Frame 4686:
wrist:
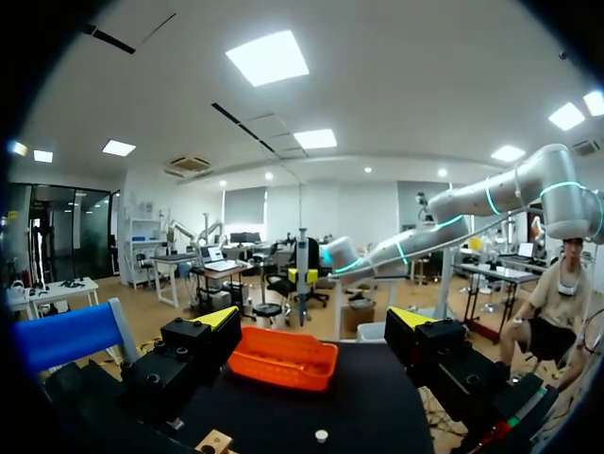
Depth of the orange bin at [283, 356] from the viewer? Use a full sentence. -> The orange bin at [283, 356] lies at roughly 1.7 ft from the camera.
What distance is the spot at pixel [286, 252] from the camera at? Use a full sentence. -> The distance between the camera and the spot at pixel [286, 252] comes out to 13.2 ft.
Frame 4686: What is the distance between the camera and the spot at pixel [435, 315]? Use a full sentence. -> Seen from the camera, the spot at pixel [435, 315] lies at a depth of 6.2 ft.
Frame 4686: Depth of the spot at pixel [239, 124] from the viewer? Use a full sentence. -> Measured from the camera, the spot at pixel [239, 124] is 7.6 ft away.
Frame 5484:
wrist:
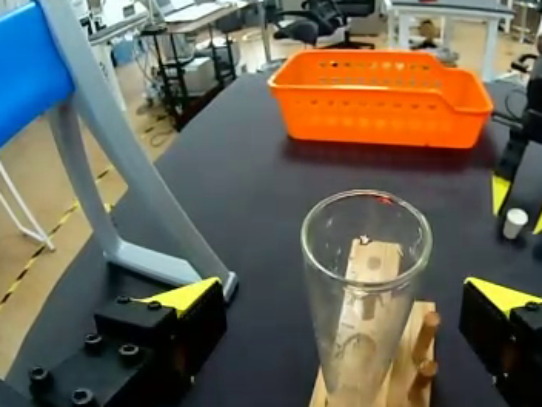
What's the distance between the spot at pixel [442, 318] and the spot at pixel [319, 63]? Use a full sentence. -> The vector from the spot at pixel [442, 318] to the spot at pixel [319, 63] has a length of 1.4 ft.
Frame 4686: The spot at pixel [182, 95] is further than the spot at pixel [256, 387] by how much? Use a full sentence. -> Measured from the camera, the spot at pixel [182, 95] sits behind the spot at pixel [256, 387] by 3.4 ft.
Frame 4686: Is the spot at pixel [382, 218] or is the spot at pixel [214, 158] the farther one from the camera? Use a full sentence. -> Depth comparison of the spot at pixel [382, 218] and the spot at pixel [214, 158]: the farther is the spot at pixel [382, 218].
